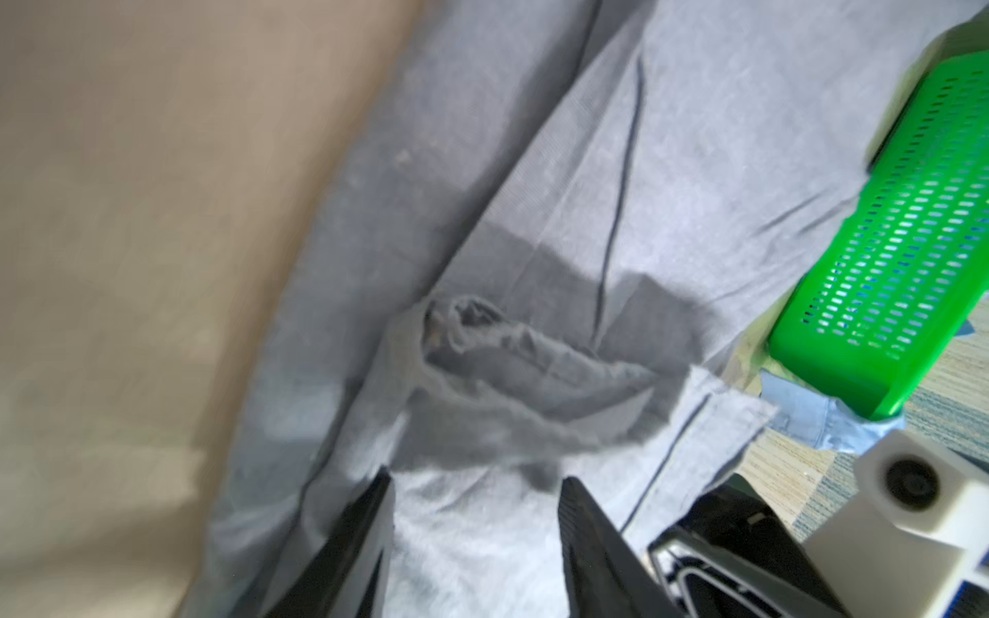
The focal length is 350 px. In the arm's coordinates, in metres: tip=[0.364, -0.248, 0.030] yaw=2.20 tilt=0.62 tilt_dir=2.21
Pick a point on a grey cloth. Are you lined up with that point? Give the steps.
Grey cloth: at (602, 166)
Going straight down, the gripper lands at: (463, 487)
Gap right in the image ≈ 0.036 m
Gap up in the image ≈ 0.077 m
Image right, in the arm's axes = (cos(yaw), sin(yaw)) = (cos(2.20), sin(2.20)) = (-0.589, 0.808)
Image up, in the arm's axes = (-sin(yaw), cos(yaw)) = (-0.808, -0.589)
Move = gap right * image right + gap up * image up = 0.036 * (-0.589, 0.808) + 0.077 * (-0.808, -0.589) = (-0.083, -0.016) m
Goal = tip + move = (0.364, -0.248) + (-0.083, -0.016) = (0.281, -0.264) m
Distance to move = sqrt((-0.083)^2 + (-0.016)^2) = 0.085 m
Lined up (within 0.02 m)? 0.085 >= 0.02, so no
